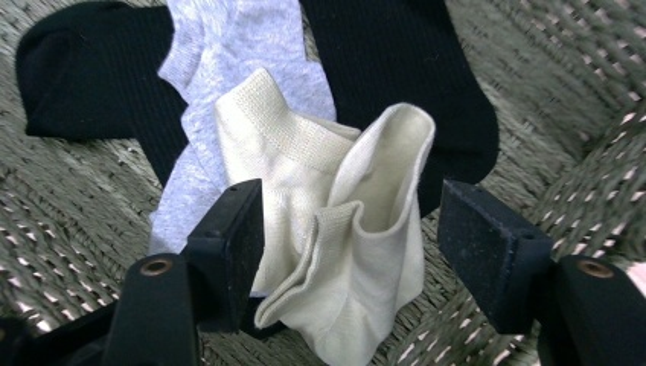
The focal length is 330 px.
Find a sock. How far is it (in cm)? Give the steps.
Location: (393, 60)
Edge pixels: (339, 118), (465, 60)
Size in the image = √((465 - 339)² + (118 - 60)²) = 139 px
Physical size ≈ 7.4 cm
Distance from the camera = focal length × physical size / size in the image = 330 × 7.4 / 139 = 17.6 cm
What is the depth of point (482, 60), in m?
0.178
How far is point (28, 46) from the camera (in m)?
0.173
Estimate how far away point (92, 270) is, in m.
0.171
